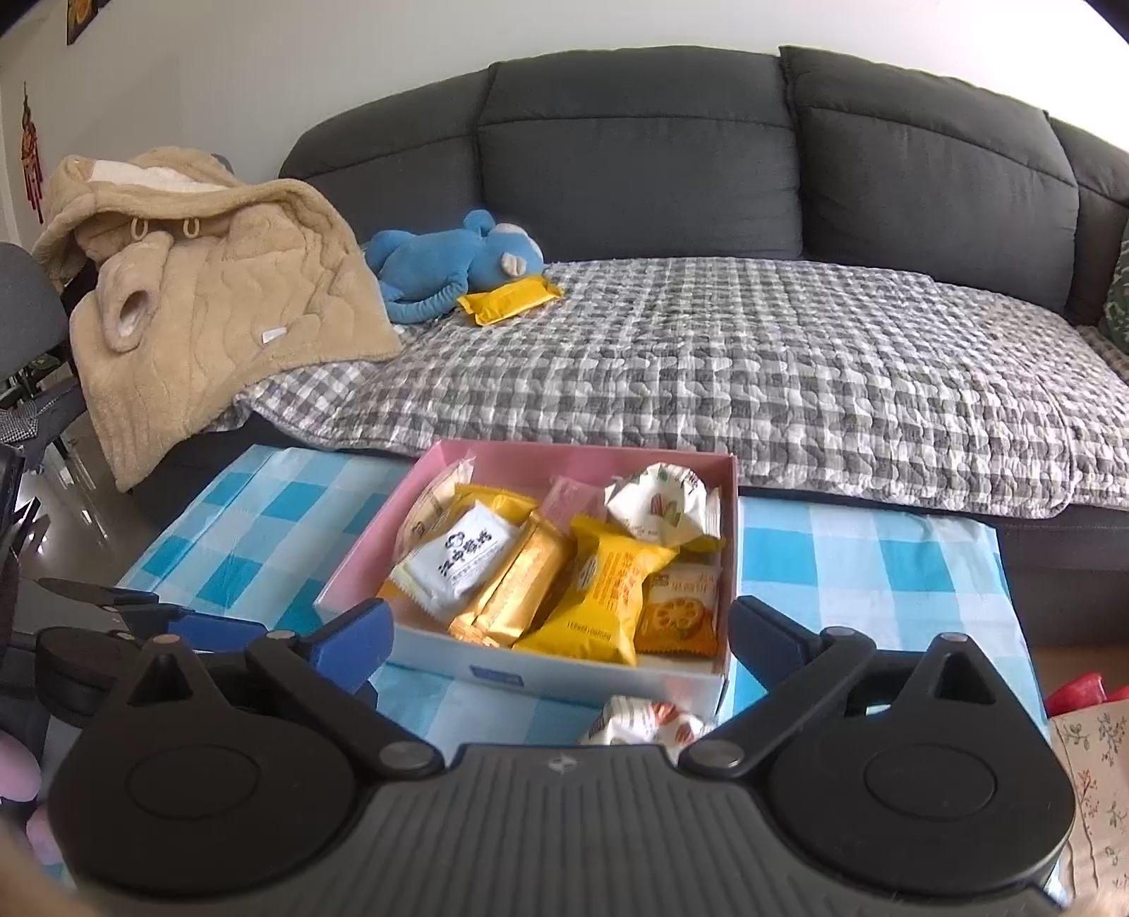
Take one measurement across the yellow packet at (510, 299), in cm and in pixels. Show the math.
True size ≈ 12.4 cm
Opposite edges: (467, 312), (557, 287)
Size in the image = √((557 − 467)² + (312 − 287)²) = 93 px
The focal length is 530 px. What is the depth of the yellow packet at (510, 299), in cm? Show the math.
Distance from the camera = focal length × true size / size in the image = 530 × 12.4 / 93 = 70.7 cm
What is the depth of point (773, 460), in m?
0.397
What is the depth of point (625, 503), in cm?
32.5
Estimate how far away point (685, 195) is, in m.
0.759
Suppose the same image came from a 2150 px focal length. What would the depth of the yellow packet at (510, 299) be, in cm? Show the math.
Distance from the camera = focal length × true size / size in the image = 2150 × 12.4 / 93 = 286.7 cm
